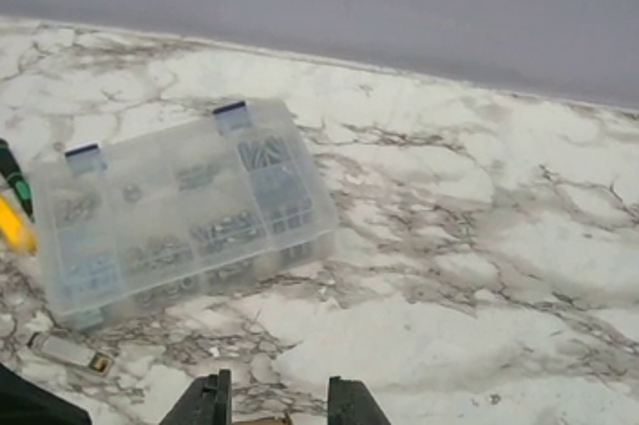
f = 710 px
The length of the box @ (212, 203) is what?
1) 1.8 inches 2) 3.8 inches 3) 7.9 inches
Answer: 3)
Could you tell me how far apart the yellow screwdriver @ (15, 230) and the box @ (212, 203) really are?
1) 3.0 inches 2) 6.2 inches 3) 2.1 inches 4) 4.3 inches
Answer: 2)
